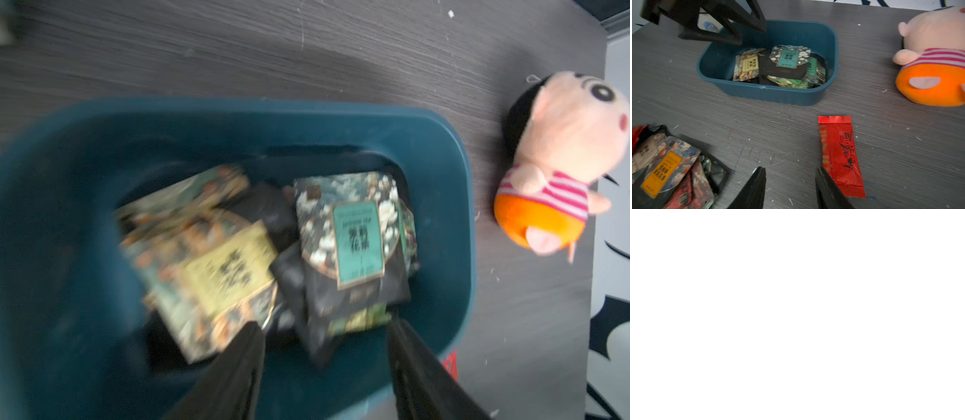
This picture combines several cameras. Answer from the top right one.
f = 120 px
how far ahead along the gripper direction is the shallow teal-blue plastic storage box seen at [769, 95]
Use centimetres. 12.3
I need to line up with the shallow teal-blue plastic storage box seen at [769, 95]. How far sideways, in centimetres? left 4.2
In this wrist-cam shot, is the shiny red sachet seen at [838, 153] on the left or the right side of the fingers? right
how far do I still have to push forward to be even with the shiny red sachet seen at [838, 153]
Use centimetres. 6.3
